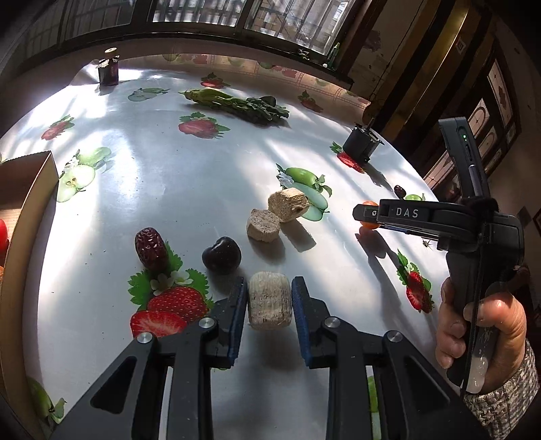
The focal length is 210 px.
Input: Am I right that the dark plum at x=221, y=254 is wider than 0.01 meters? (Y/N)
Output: Y
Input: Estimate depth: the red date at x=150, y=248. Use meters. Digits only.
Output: 0.121
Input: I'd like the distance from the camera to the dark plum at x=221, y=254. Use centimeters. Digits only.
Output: 13.4
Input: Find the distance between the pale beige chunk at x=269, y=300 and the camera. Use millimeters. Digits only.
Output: 110
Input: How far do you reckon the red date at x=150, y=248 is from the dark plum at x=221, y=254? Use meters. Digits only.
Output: 0.049
